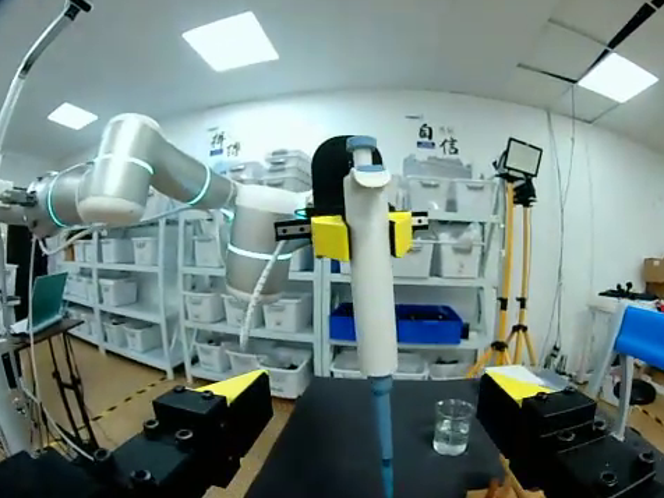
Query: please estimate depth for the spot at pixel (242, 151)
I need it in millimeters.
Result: 2650mm
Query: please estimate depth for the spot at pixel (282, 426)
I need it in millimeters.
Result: 1604mm
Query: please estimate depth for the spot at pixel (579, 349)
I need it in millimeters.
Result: 1965mm
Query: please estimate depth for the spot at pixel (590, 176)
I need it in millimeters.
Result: 2014mm
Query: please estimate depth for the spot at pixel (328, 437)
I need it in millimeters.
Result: 451mm
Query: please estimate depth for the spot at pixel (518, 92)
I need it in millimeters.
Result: 2009mm
